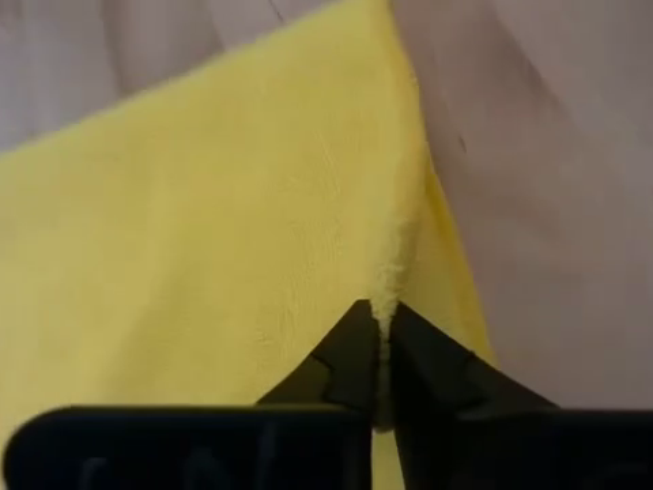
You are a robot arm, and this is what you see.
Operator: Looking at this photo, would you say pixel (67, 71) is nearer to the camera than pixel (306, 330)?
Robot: No
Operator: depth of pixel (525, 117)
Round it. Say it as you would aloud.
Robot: Thirteen centimetres
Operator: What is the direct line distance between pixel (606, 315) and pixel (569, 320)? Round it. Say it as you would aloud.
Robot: One centimetre
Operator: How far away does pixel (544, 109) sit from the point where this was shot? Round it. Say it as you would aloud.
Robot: Thirteen centimetres
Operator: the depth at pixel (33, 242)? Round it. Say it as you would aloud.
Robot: Eighteen centimetres
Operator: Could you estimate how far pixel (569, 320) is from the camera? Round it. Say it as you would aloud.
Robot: Eleven centimetres
